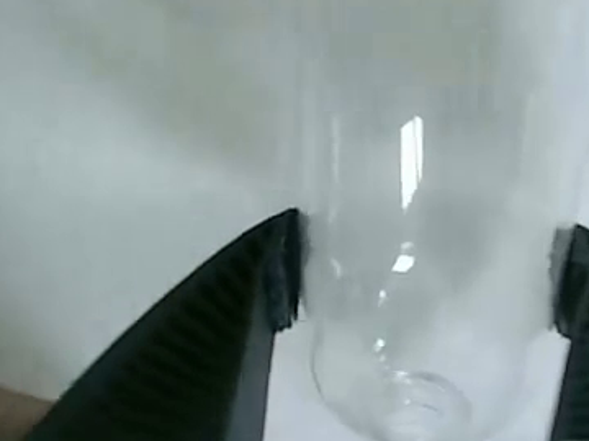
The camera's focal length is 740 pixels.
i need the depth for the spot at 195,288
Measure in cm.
11.6

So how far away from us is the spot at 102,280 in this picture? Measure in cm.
15.7

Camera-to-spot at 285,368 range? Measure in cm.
17.2

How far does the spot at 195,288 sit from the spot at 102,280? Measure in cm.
4.8

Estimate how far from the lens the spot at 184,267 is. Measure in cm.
15.4

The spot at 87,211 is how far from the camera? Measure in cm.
14.9

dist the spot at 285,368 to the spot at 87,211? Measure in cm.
5.6

